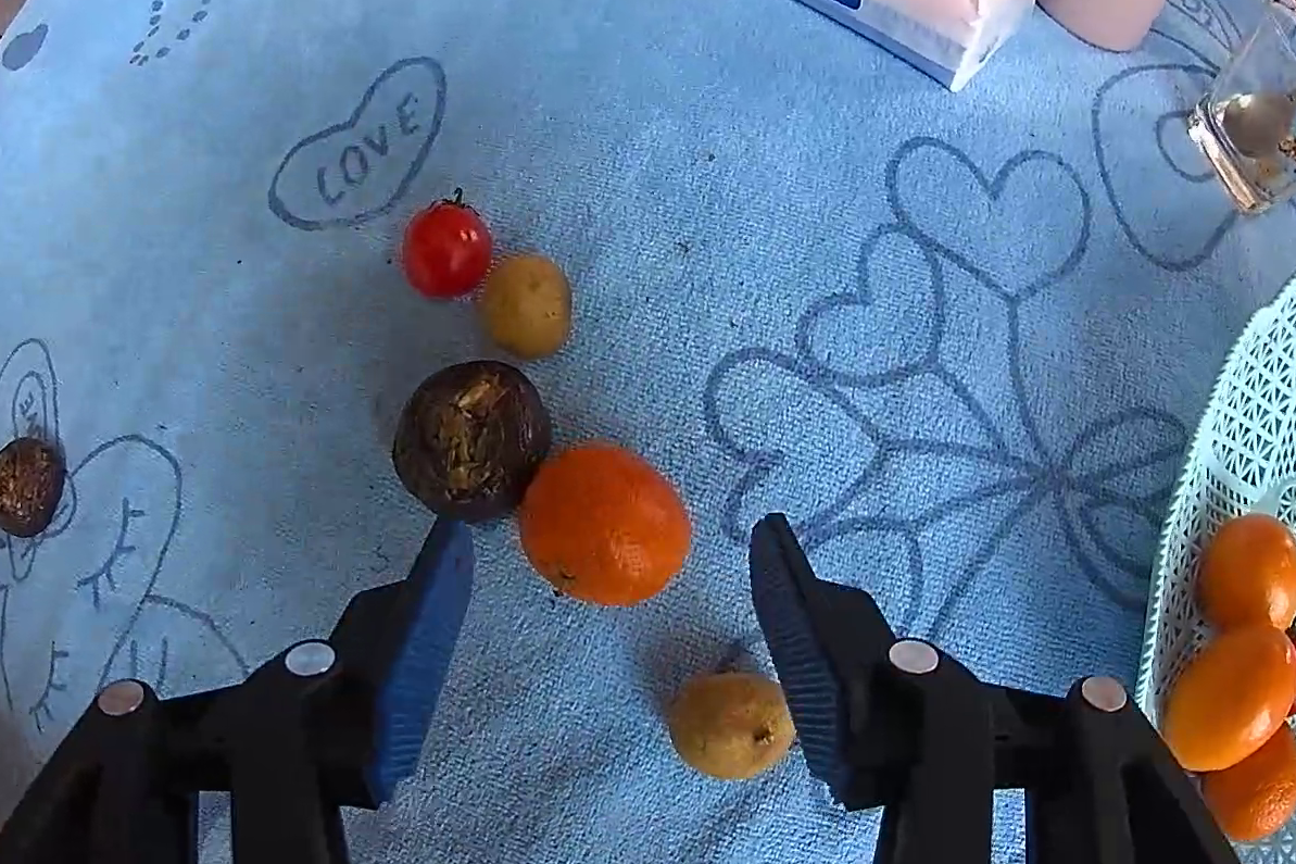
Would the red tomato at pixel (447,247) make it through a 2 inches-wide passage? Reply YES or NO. YES.
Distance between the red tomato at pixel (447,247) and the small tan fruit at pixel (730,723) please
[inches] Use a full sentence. A string stretched from the red tomato at pixel (447,247) to the small tan fruit at pixel (730,723) would measure 5.5 inches.
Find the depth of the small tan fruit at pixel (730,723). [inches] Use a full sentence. From the viewpoint of this photo, the small tan fruit at pixel (730,723) is 5.0 inches away.
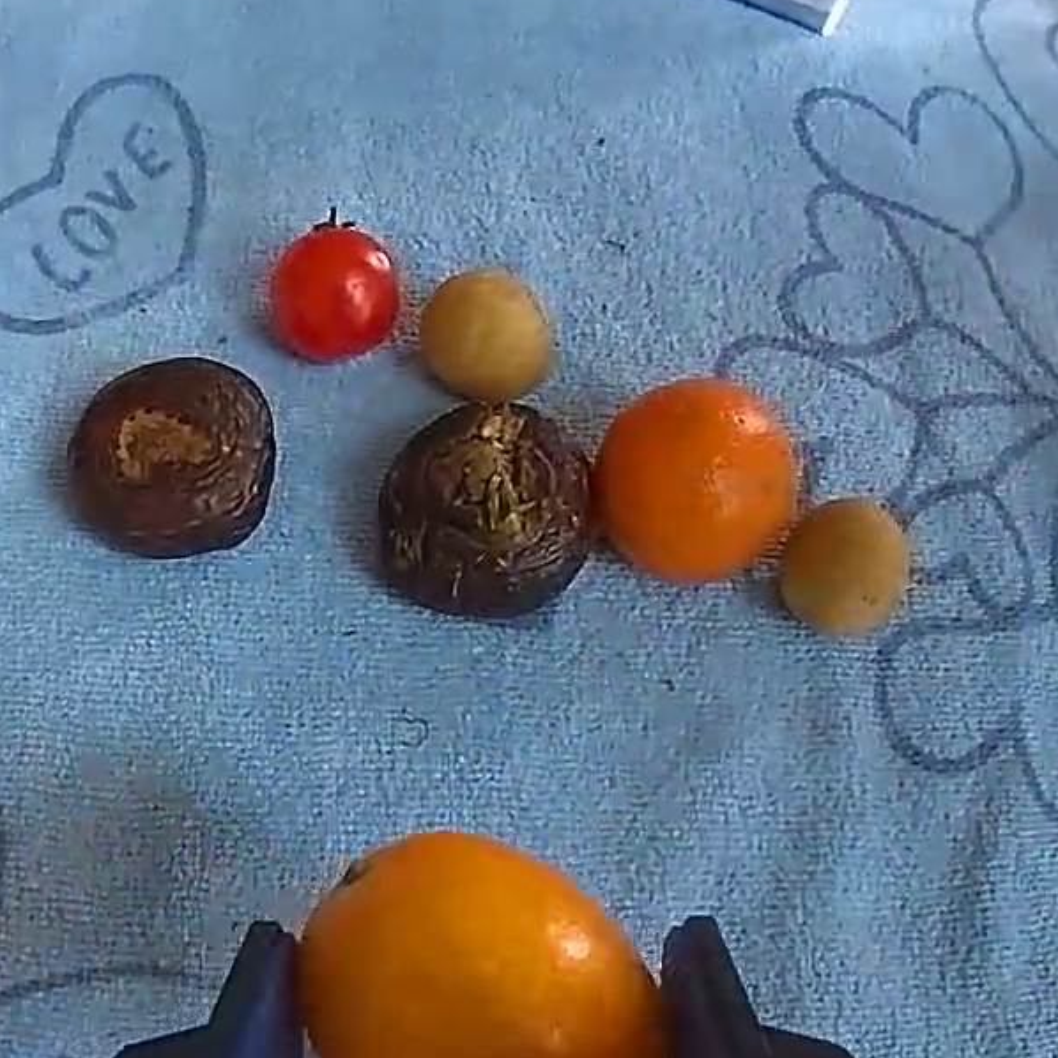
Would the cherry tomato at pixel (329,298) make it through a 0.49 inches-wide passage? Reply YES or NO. NO.
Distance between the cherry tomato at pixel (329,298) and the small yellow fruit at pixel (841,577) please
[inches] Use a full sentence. A string stretched from the cherry tomato at pixel (329,298) to the small yellow fruit at pixel (841,577) would measure 4.4 inches.
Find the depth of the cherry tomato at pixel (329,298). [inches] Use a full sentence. From the viewpoint of this photo, the cherry tomato at pixel (329,298) is 8.0 inches away.
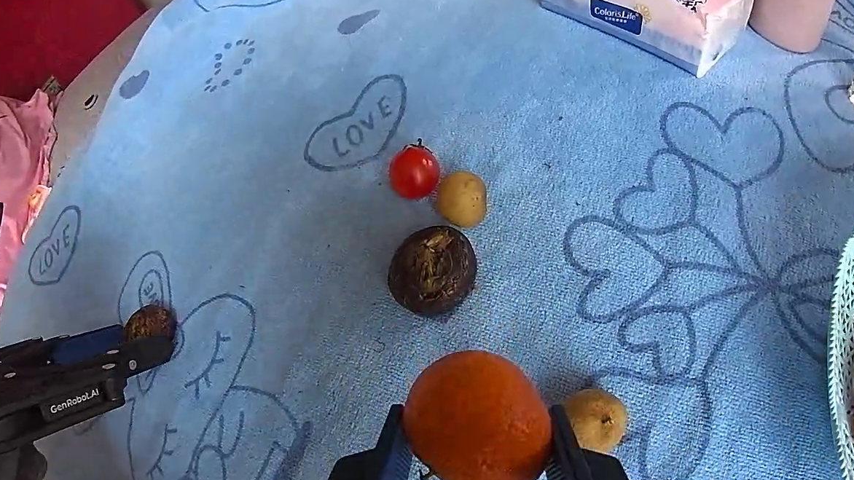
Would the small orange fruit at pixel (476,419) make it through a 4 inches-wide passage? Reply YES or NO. YES.
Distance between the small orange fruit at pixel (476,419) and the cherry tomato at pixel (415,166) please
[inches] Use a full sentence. A string stretched from the small orange fruit at pixel (476,419) to the cherry tomato at pixel (415,166) would measure 5.9 inches.
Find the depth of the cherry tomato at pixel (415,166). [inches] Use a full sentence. From the viewpoint of this photo, the cherry tomato at pixel (415,166) is 8.4 inches away.
